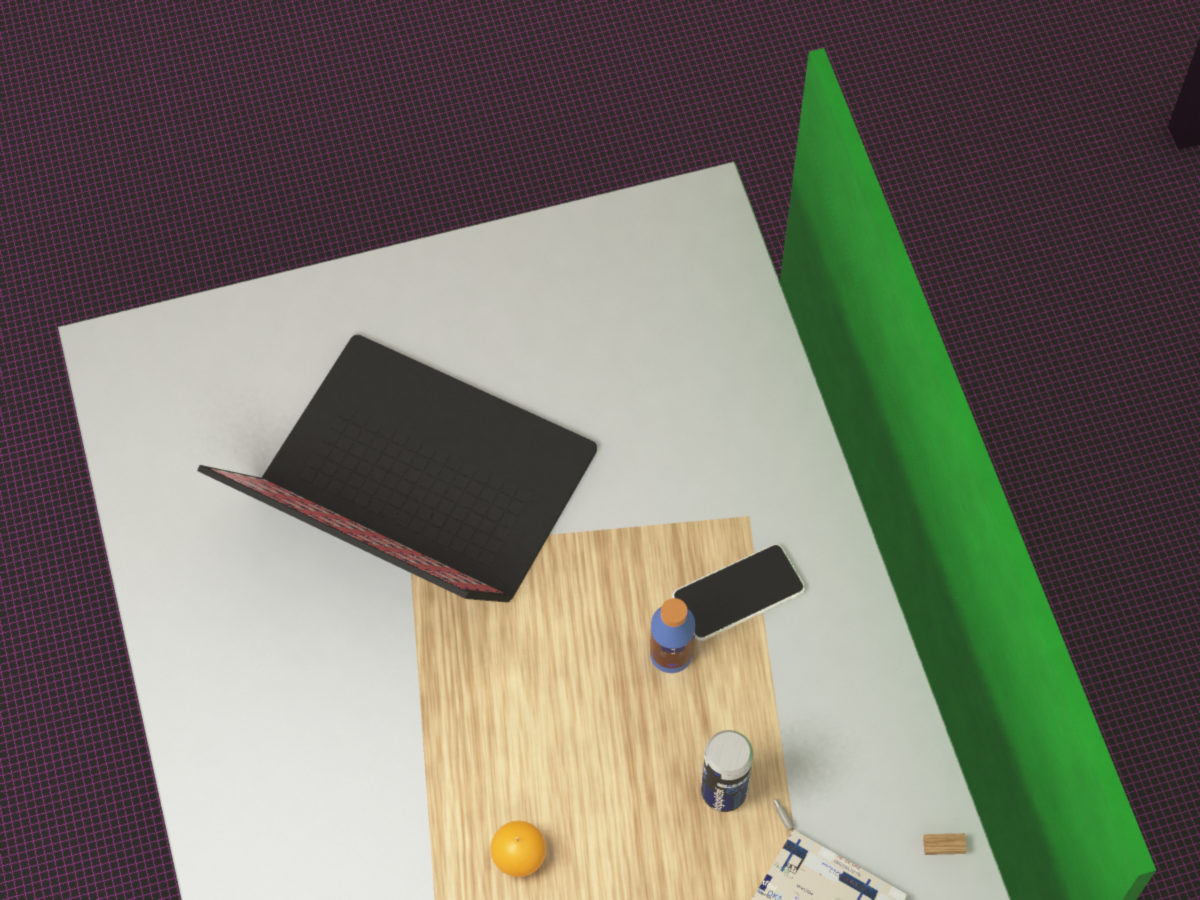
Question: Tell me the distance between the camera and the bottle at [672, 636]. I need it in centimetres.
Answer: 277 cm

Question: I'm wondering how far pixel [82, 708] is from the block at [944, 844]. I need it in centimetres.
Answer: 142 cm

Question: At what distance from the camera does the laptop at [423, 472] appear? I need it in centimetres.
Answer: 297 cm

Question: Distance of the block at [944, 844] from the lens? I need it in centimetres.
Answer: 275 cm

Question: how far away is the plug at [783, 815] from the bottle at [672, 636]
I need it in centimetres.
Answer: 24 cm

